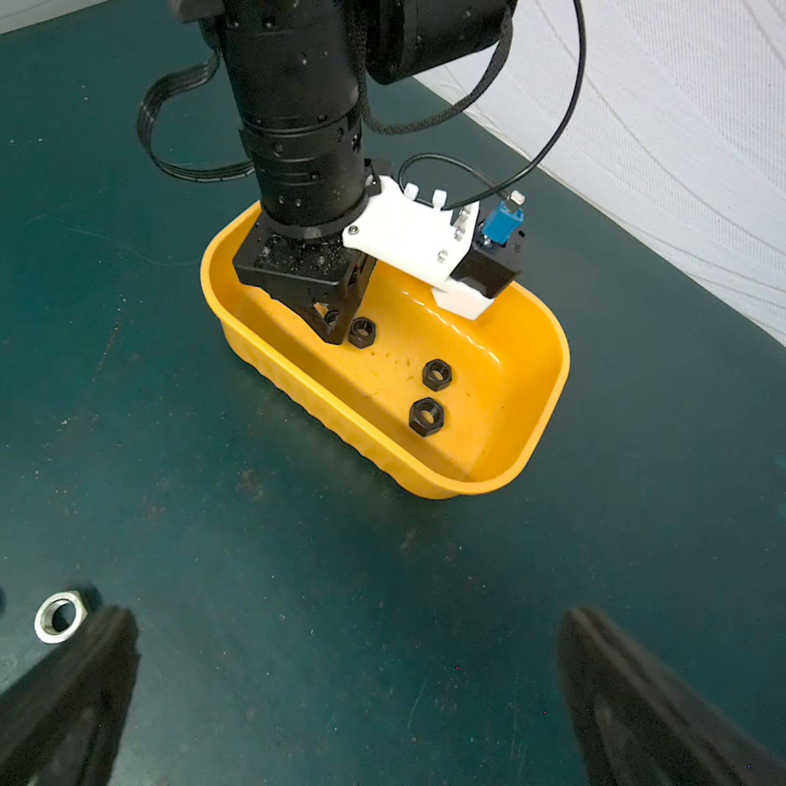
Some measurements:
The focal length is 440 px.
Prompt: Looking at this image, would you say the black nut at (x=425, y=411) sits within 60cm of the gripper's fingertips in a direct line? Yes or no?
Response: yes

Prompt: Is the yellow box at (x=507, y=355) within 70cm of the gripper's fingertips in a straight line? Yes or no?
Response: yes

